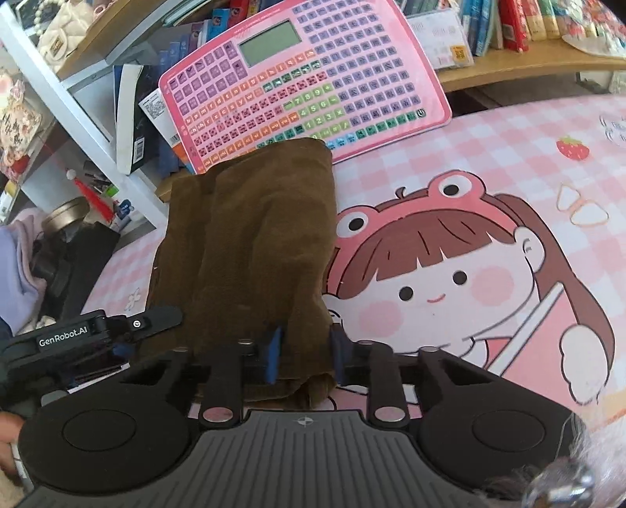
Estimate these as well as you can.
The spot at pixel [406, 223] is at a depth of 21.5 cm.
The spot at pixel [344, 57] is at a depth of 26.2 cm.
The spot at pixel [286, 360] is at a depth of 12.4 cm.
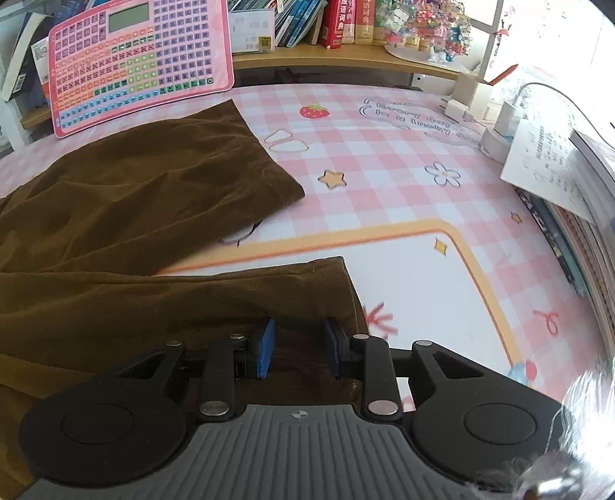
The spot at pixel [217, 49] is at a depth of 33.3 cm.
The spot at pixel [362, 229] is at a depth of 21.8 cm.
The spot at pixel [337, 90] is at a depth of 38.1 cm.
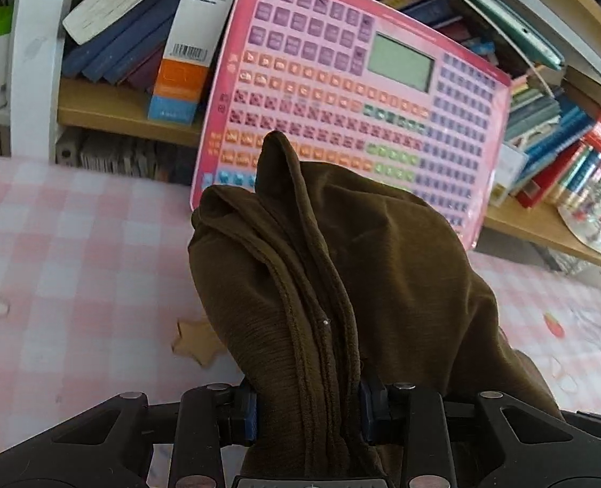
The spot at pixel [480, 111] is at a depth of 37.4 cm.
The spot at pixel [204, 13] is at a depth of 26.3 cm.
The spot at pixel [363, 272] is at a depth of 15.6 cm.
